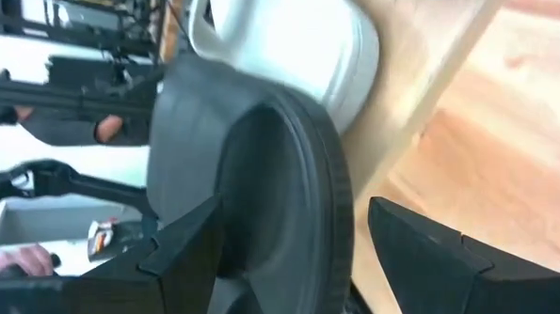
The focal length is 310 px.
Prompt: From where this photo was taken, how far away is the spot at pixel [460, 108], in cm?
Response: 27 cm.

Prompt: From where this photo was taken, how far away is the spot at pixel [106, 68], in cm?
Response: 176 cm.

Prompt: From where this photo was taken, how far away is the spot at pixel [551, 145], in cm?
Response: 22 cm.

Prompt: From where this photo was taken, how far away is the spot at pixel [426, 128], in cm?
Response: 30 cm.

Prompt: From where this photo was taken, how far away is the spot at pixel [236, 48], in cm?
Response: 24 cm.

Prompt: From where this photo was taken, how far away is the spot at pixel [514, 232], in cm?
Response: 23 cm.

